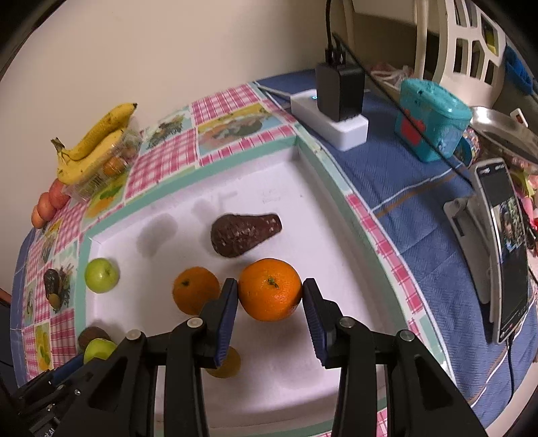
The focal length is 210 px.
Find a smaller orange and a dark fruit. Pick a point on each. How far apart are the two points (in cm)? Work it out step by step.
Smaller orange: pixel (197, 285), depth ≈ 13.1 cm
Dark fruit: pixel (234, 234), depth ≈ 14.2 cm
Difference across the image ≈ 4.3 cm
Depth difference = 14.2 - 13.1 = 1.1 cm
Total distance = √(difference across the image² + depth difference²) = √(4.3² + 1.1²) = 4.4 cm
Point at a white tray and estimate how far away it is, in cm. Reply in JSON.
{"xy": [282, 389], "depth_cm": 11.2}
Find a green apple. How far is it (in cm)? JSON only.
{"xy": [101, 276], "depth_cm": 15.2}
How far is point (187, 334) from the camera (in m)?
0.07
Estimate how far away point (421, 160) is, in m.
0.18
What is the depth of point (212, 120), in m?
0.30
